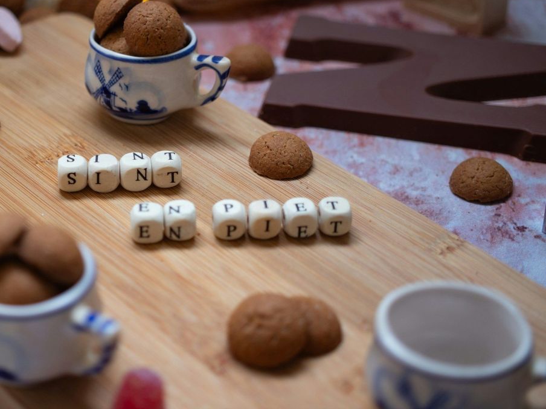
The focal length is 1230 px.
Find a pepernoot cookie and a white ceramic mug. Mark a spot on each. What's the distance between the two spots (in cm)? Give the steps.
Pepernoot cookie: pixel (266, 331), depth: about 34.8 cm
White ceramic mug: pixel (32, 331), depth: about 33.0 cm
Offset across the image: about 6.4 cm
Depth offset = 34.8 - 33.0 = 1.8 cm
Straight-line distance = sqrt(offset across the image^2 + depth offset^2) = sqrt(6.4^2 + 1.8^2) = 6.6 cm
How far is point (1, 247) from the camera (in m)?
0.334
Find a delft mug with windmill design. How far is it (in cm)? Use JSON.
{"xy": [151, 80], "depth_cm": 44.1}
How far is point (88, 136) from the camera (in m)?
0.458
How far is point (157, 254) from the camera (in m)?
0.392
